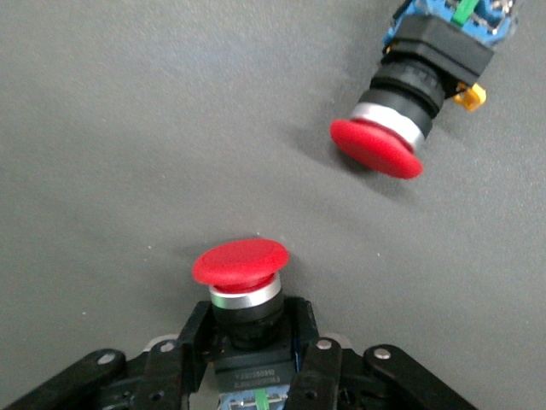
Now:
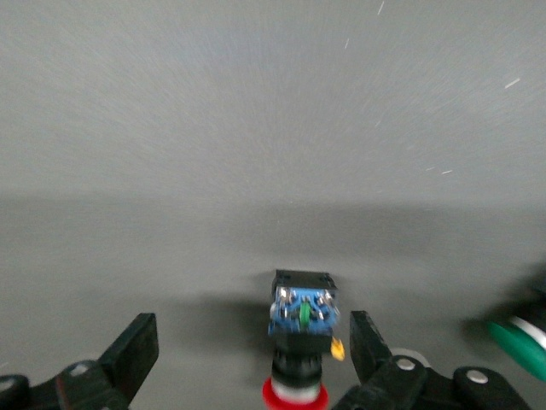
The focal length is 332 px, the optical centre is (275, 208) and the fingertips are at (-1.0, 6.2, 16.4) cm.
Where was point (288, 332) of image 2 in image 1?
[432, 14]
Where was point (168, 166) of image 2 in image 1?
out of view
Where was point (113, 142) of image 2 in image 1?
out of view
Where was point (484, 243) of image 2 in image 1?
out of view
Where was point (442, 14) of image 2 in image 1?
out of view
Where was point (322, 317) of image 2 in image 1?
[488, 24]
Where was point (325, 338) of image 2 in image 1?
[482, 50]
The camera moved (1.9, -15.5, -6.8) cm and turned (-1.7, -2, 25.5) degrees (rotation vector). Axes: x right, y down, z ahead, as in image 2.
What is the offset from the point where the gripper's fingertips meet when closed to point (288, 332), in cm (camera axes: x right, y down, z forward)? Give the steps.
In image 1: (432, 14)
Lens distortion: small
Without the rotation = (432, 14) rotated by (1.7, 2, -25.5) degrees = (344, -55)
Parallax in y = -55 − 332 = -387 px
Pixels from centre = -55 − 208 = -263 px
Depth = (focal length × move down − pixels from centre × move ahead) ÷ parallax = (332 × (-15.5) − (-263) × (-6.8)) ÷ (-387) = (-5146 − 1788.4) ÷ (-387) = -6934.4 ÷ (-387) = 17.9 cm
Right of the camera = (x − centre x) × depth ÷ focal length = (288 − 275) × 17.9 ÷ 332 = 0.7 cm
Down from the camera = (y − centre y) × depth ÷ focal length = (332 − 208) × 17.9 ÷ 332 = 6.7 cm
Offset = (right, down, depth) − fingertips = (0.7, 6.7, 17.9) − (-1.0, 6.2, 16.4) = (1.7, 0.5, 1.5) cm
Is that point where the fingertips would close? maybe
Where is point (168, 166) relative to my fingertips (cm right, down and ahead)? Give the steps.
In image 1: out of view, so can't triangulate
Depth ≈ 18.8 cm
Right of the camera = (x − centre x) × depth ÷ focal length = (168 − 275) × 18.8 ÷ 332 = -6.1 cm
Down from the camera = (y − centre y) × depth ÷ focal length = (166 − 208) × 18.8 ÷ 332 = -2.4 cm
Offset = (right, down, depth) − fingertips = (-6.1, -2.4, 18.8) − (-1.0, 6.2, 16.4) = (-5.1, -8.6, 2.4) cm
Is that point where the fingertips would close? no
